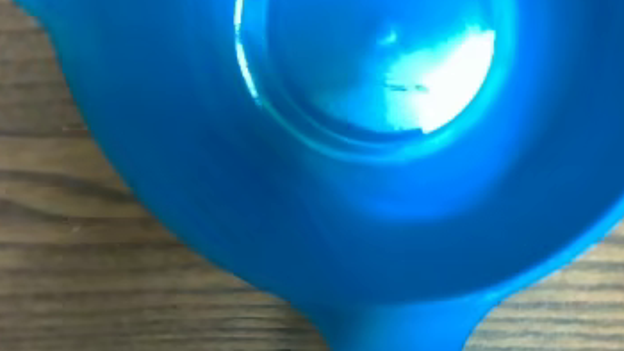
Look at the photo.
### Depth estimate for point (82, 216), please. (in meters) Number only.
0.132

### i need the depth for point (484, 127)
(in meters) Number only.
0.114

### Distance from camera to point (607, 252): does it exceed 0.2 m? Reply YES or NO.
NO.

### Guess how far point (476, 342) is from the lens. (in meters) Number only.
0.129

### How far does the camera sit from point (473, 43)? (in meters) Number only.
0.115

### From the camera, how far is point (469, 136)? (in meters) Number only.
0.115

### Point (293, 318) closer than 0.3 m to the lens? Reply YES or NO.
YES.

